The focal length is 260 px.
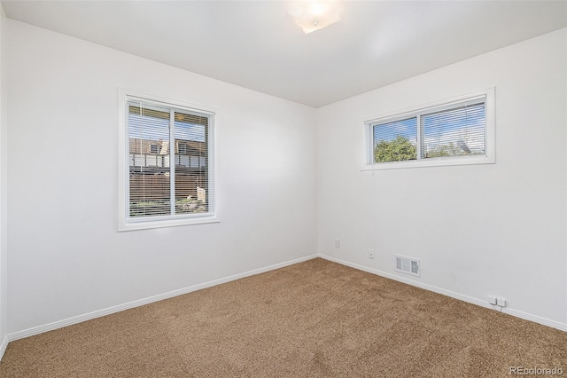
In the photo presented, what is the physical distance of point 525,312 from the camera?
241cm

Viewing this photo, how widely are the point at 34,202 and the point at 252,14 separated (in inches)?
94.7

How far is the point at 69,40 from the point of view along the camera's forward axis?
2.38m

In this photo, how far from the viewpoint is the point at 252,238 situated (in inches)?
144

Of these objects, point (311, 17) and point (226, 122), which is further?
point (226, 122)

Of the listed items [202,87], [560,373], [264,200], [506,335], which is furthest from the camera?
[264,200]

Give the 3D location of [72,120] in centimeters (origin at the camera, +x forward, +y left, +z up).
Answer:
(238, 193, 63)

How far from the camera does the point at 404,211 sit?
333 centimetres

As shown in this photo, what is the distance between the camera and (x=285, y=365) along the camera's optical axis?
6.00 feet

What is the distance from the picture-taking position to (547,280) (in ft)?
7.61

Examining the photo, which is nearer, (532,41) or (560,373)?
(560,373)

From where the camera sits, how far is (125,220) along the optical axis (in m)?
2.67

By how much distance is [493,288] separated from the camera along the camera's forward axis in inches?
103

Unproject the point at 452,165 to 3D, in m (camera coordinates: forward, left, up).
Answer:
(2.89, -1.87, 0.26)

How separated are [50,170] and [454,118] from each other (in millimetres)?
4115

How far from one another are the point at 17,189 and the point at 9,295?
865 mm

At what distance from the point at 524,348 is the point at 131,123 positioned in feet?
13.3

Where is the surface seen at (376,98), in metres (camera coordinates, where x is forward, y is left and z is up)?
(3.62, -1.30, 1.26)

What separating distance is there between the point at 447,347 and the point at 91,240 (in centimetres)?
320

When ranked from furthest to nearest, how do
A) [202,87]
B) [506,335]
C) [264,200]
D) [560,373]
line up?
[264,200] → [202,87] → [506,335] → [560,373]

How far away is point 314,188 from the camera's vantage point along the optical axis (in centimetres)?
449

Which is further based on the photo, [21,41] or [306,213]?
[306,213]

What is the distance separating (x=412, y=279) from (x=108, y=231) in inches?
137
